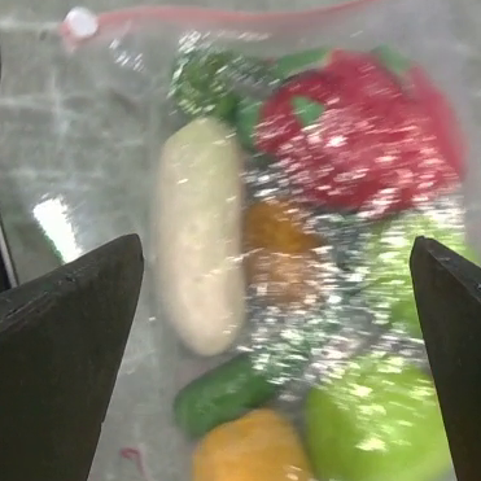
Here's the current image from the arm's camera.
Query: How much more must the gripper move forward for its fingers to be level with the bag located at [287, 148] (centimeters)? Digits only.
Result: 10.9
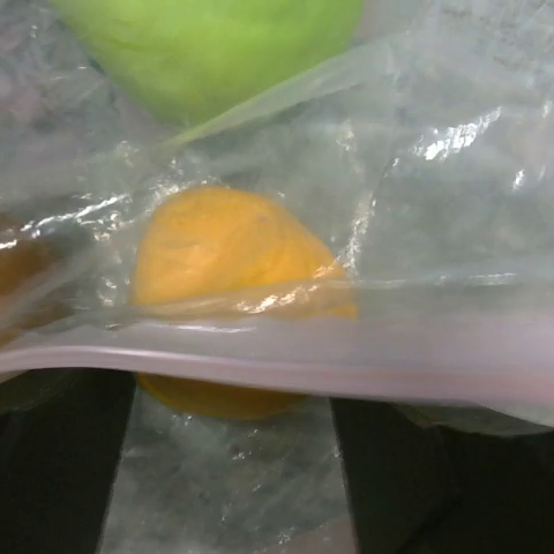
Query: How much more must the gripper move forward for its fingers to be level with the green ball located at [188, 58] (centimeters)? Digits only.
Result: 4.0
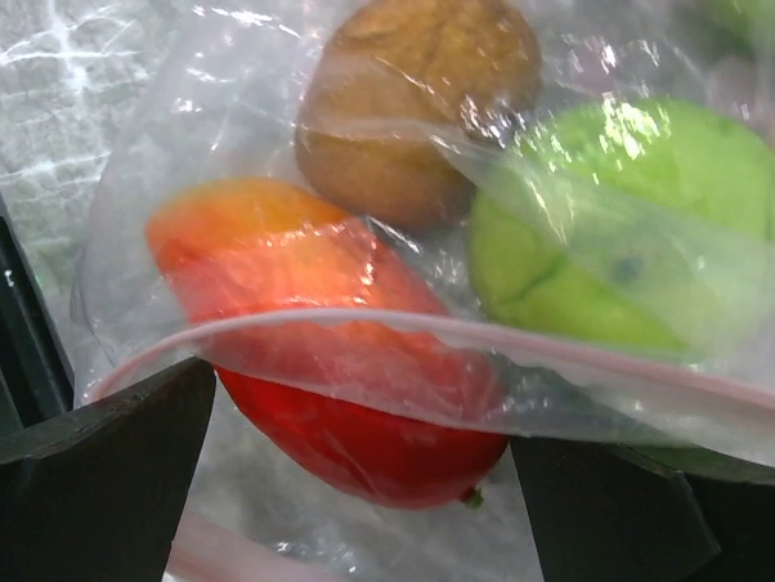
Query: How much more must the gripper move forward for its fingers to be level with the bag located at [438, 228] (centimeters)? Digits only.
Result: 3.0
